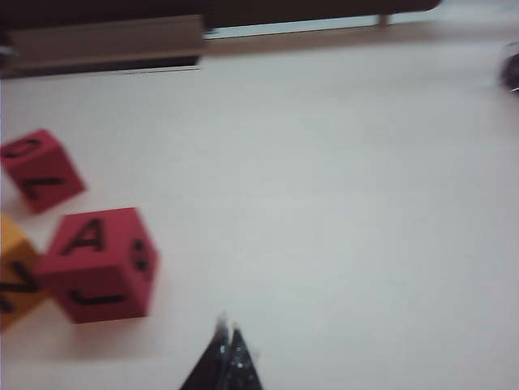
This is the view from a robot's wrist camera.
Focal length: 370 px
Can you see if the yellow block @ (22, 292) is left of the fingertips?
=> yes
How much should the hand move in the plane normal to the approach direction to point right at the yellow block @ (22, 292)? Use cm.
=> 15.4 to the left / 10.3 down
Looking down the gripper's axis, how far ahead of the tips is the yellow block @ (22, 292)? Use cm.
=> 11.0
